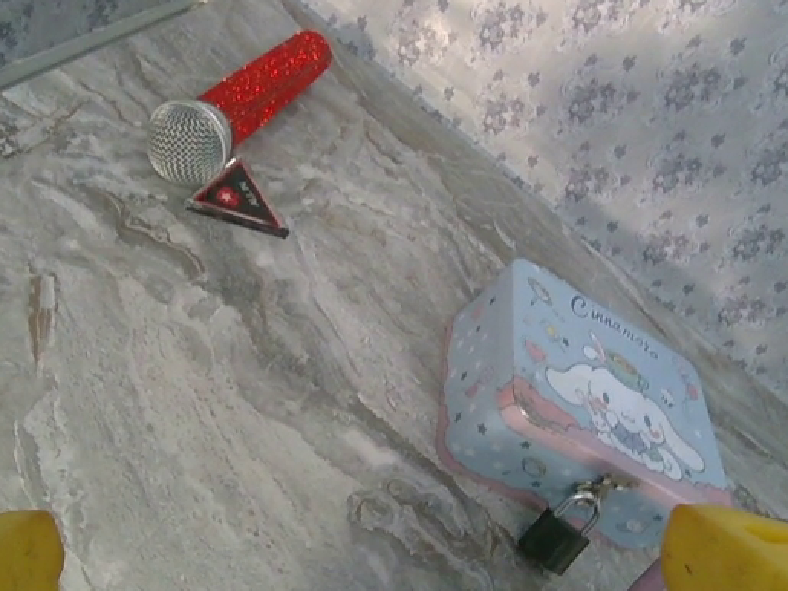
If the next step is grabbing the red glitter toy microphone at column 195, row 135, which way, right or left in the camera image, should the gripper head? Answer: left
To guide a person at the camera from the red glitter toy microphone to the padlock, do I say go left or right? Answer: right
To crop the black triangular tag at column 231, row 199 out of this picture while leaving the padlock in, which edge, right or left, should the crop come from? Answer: left
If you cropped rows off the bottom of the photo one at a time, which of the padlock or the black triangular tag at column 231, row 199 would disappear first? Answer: the padlock
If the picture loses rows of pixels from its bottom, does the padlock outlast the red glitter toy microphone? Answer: no
